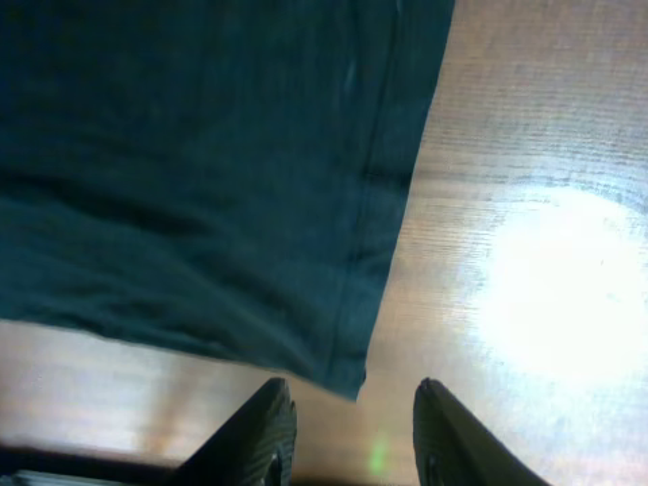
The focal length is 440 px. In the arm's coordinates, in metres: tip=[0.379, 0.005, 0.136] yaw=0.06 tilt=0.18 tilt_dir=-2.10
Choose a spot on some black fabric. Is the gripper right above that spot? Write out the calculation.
Black fabric: pixel (172, 141)
Spot straight below the gripper: (384, 151)
Gap right in the image ≈ -0.111 m
Gap up in the image ≈ 0.002 m
Image right, in the arm's axes = (cos(yaw), sin(yaw)) = (cos(0.06), sin(0.06)) = (0.998, 0.060)
Image up, in the arm's axes = (-sin(yaw), cos(yaw)) = (-0.060, 0.998)
Move = gap right × image right + gap up × image up = -0.111 × (0.998, 0.060) + 0.002 × (-0.060, 0.998) = (-0.111, -0.005) m
New position = tip + move = (0.379, 0.005) + (-0.111, -0.005) = (0.268, 0.000) m
Length of the move = √((-0.111)² + (-0.005)²) = 0.111 m
Lined up (within 0.02 m)? 0.111 ≥ 0.02, so no
